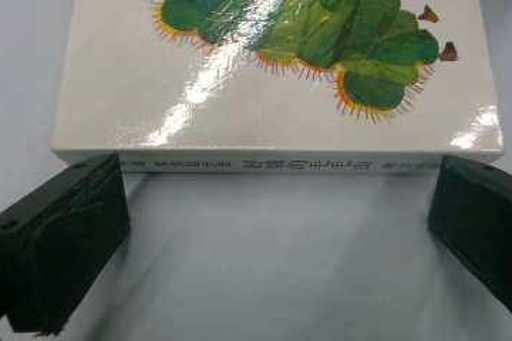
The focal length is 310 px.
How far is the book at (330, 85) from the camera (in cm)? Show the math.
Physical size ≈ 12.8 cm
Edge pixels: (61, 85), (494, 85)
Apparent size = 494 − 61 = 433 px
Depth = focal length × physical size / apparent size = 310 × 12.8 / 433 = 9.2 cm
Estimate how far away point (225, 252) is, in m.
0.101
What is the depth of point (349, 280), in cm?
9.8
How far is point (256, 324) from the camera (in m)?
0.093
